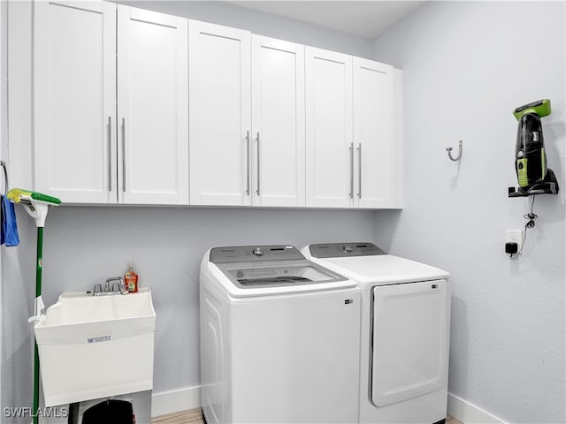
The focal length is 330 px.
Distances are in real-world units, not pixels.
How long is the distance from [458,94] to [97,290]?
2475 millimetres

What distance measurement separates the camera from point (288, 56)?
2.07 m

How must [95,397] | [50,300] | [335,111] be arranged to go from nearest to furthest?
[95,397] < [50,300] < [335,111]

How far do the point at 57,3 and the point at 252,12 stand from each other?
123 cm

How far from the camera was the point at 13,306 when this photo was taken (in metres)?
1.55

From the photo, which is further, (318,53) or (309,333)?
(318,53)

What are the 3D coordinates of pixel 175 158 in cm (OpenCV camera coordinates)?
(-59, -29, 181)

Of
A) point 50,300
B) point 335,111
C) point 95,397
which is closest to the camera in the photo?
point 95,397

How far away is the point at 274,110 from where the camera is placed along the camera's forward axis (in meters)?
2.04

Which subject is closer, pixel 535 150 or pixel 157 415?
pixel 535 150

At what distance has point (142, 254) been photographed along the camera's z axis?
6.73 feet

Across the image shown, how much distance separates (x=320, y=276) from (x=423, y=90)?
1492 millimetres

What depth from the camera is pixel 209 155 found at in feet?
6.19

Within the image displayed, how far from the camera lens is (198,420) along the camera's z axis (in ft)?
6.63

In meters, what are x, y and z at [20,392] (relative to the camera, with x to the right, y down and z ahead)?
(-1.31, 0.90, 1.64)

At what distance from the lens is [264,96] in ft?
6.59

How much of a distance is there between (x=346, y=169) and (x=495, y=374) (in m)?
1.49

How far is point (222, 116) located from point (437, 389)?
2023 millimetres

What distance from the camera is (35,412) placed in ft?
4.83

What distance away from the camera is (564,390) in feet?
5.11

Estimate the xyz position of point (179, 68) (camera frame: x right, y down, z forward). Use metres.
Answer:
(-0.57, -0.79, 1.81)

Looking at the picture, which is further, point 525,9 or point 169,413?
point 169,413

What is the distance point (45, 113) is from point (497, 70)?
2361mm
